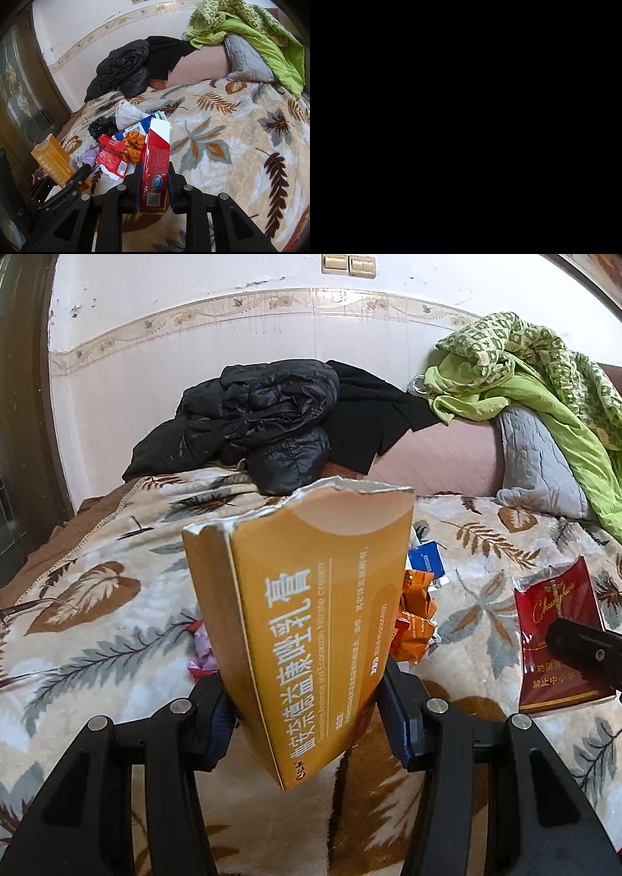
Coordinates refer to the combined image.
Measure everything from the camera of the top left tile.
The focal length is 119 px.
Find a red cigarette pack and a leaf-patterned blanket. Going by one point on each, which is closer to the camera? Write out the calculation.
Red cigarette pack: at (155, 164), depth: about 9.9 cm
Leaf-patterned blanket: at (232, 145), depth: about 20.7 cm
Comparison: 9.9 < 20.7
Closer to the camera: red cigarette pack
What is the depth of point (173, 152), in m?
0.249
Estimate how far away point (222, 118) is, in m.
0.271
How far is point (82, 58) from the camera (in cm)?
73.0
